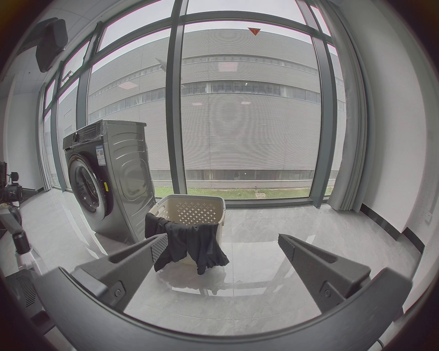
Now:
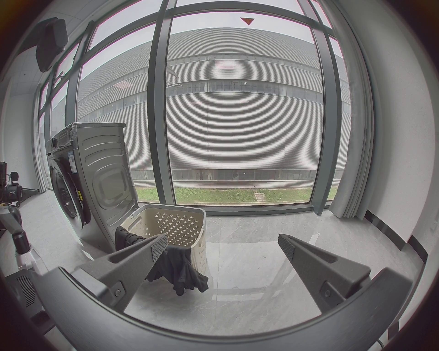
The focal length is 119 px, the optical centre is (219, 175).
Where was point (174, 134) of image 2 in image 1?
[188, 134]
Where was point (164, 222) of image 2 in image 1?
[184, 211]
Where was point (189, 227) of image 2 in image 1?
[207, 214]
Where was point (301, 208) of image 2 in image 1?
[301, 202]
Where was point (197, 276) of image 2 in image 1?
[221, 252]
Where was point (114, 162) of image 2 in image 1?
[135, 157]
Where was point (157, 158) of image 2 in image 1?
[174, 155]
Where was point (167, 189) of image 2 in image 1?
[181, 186]
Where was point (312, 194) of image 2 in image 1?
[311, 190]
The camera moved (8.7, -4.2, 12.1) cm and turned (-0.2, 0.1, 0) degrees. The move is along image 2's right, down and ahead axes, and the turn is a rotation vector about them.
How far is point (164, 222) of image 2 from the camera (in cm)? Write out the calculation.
Match in image 1: (184, 211)
Lens distortion: too large to triangulate
Depth ≈ 62.8 cm
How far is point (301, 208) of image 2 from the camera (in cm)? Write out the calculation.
Match in image 1: (301, 202)
Lens distortion: too large to triangulate
Depth ≈ 102.9 cm
